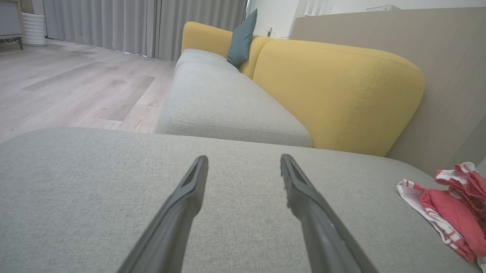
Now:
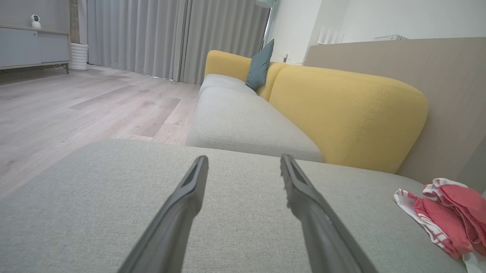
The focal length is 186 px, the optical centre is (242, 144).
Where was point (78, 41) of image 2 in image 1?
[31, 10]
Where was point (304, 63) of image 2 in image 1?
[290, 37]
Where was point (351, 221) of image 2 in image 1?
[357, 226]
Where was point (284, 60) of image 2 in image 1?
[269, 34]
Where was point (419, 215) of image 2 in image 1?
[427, 210]
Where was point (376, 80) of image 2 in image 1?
[372, 53]
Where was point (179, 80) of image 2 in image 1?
[153, 56]
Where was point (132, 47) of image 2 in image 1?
[97, 17]
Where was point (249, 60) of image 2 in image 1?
[230, 33]
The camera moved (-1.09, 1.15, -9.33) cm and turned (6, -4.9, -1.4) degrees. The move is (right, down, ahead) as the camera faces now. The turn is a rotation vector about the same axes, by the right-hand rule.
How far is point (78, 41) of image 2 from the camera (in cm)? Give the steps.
Match in image 1: (31, 10)
Lens distortion: too large to triangulate
Estimated depth: about 253.9 cm
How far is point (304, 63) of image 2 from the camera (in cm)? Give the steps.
Match in image 1: (290, 37)
Lens distortion: small
With the camera's turn undone = (290, 37) rotated by (-6, 4.9, 1.4) degrees = (307, 61)
Disparity in x = 307 - 304 = 3 px, too small to triangulate
Estimated depth: about 184.5 cm
